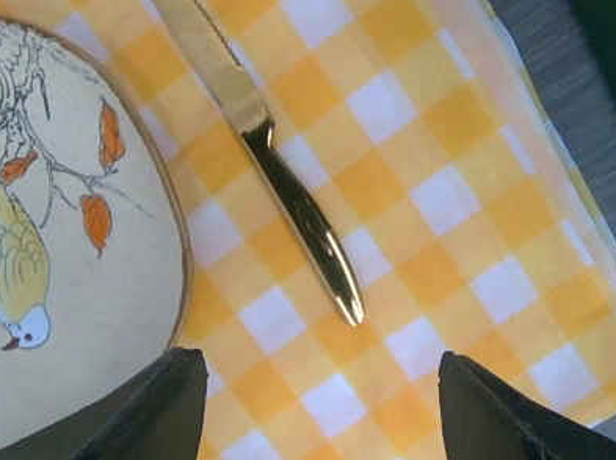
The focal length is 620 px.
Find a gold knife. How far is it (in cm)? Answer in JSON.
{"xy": [195, 32], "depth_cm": 28.0}
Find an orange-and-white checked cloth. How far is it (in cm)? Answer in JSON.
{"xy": [414, 129], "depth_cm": 28.5}
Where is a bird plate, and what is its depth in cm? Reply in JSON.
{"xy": [10, 254], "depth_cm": 28.8}
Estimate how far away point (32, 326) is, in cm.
29.3
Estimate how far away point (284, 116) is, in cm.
28.6
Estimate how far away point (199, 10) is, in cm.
27.9
